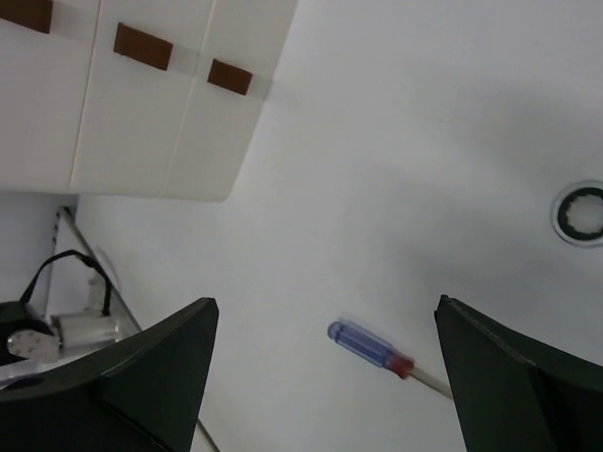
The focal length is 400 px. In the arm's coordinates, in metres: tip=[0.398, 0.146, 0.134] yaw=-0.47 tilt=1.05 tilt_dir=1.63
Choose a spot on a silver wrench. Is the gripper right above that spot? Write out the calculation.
Silver wrench: pixel (595, 215)
Spot straight below the gripper: (476, 281)
Gap right in the picture ≈ 0.066 m
Gap up in the picture ≈ 0.038 m
Picture right, in the arm's axes = (cos(yaw), sin(yaw)) = (cos(-0.47), sin(-0.47)) = (0.892, -0.453)
Picture up, in the arm's axes = (-sin(yaw), cos(yaw)) = (0.453, 0.892)
Move = gap right × picture right + gap up × picture up = 0.066 × (0.892, -0.453) + 0.038 × (0.453, 0.892) = (0.076, 0.004) m
Goal = tip + move = (0.398, 0.146) + (0.076, 0.004) = (0.474, 0.150) m
Distance to move = √(0.076² + 0.004²) = 0.076 m
Lined up (within 0.02 m)? 0.076 ≥ 0.02, so no
